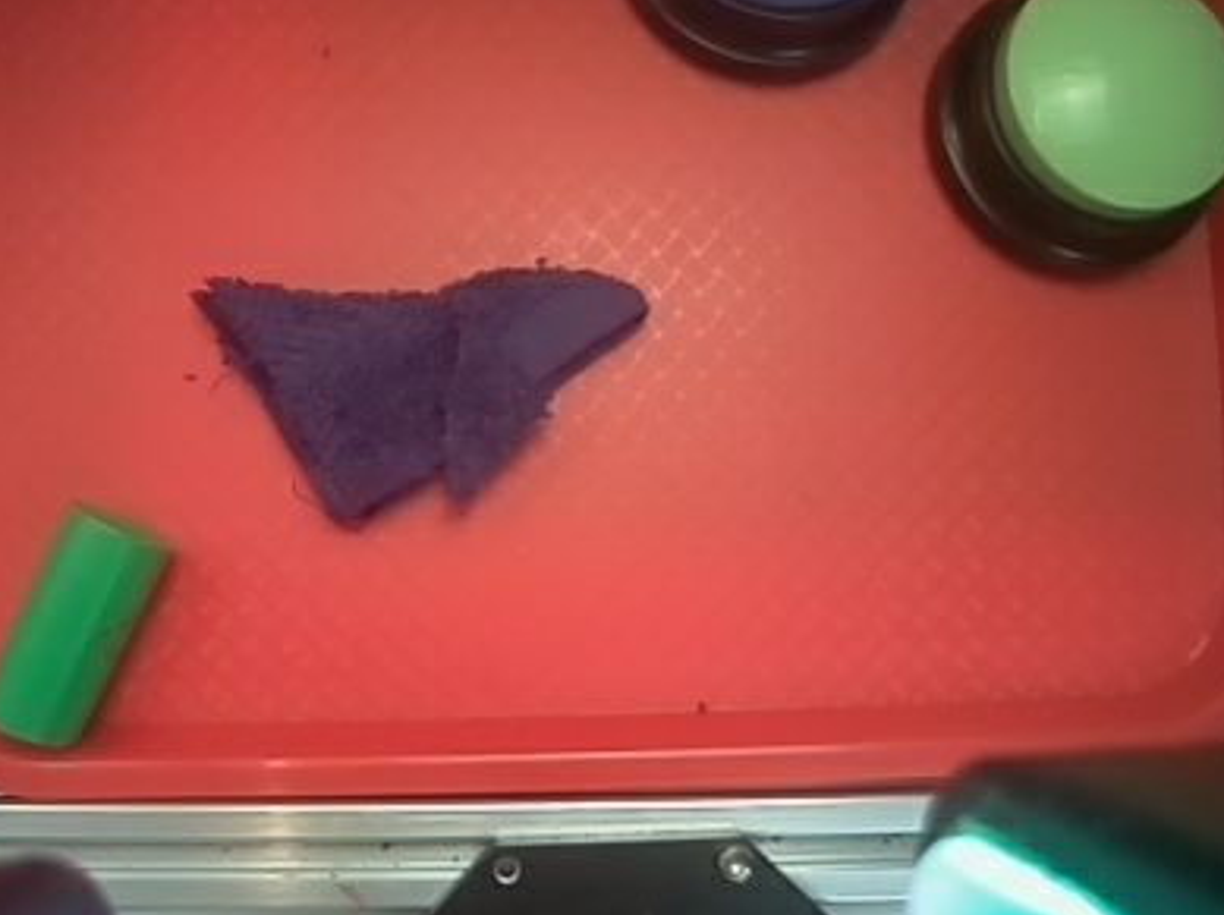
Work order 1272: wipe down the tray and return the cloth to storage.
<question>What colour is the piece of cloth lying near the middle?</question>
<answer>Dark purple</answer>
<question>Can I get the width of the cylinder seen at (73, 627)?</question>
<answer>0.028 meters</answer>
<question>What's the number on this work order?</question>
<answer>Work order 1272</answer>
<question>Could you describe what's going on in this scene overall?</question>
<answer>A red tray with a textured surface holds a crumpled or folded purple cloth, a green cylinder-like block and two round dome buttons with black bases, one green and one blue. Below the tray runs a silver metal rail with a black plate fastened to it. Blurry dark shapes, one with a bright teal glow, show at the bottom corners.</answer>
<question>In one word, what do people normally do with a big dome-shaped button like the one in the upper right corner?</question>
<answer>Press</answer>
